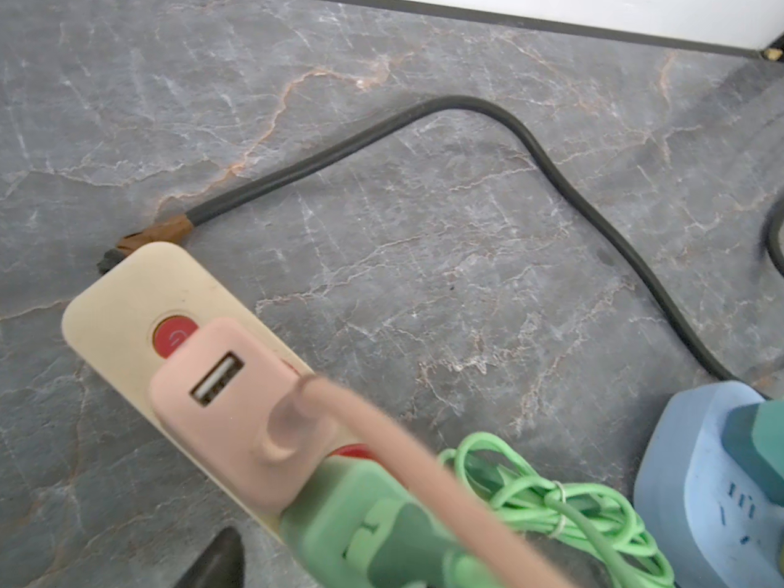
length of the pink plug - 4.0 cm
